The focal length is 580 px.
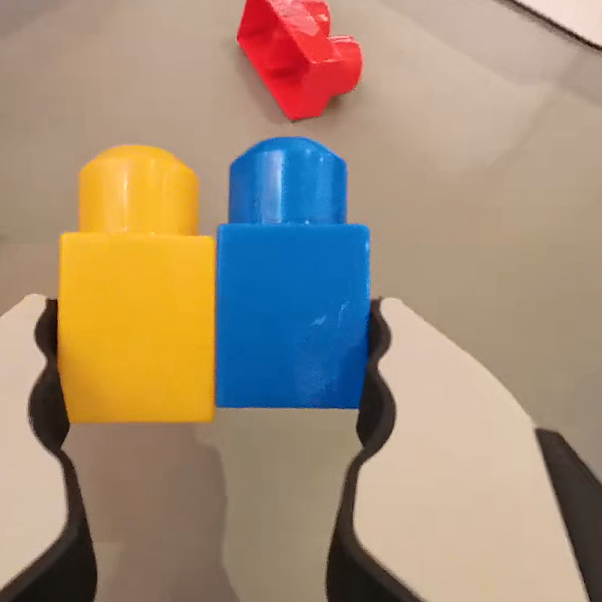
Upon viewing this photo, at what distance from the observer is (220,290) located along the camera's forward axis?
4.62 inches

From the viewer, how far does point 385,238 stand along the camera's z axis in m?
0.27

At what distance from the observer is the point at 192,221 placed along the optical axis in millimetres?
126

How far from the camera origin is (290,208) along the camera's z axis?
12.4cm

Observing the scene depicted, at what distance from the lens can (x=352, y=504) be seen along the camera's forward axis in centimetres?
7.6

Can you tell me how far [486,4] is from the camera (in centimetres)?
38.5

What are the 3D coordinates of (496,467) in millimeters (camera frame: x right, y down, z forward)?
(26, 24, 85)

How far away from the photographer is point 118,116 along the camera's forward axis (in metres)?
0.28

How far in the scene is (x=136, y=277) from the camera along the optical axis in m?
0.11

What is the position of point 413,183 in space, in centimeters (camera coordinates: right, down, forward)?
(4.8, -5.4, 29.2)

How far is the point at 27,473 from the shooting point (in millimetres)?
73
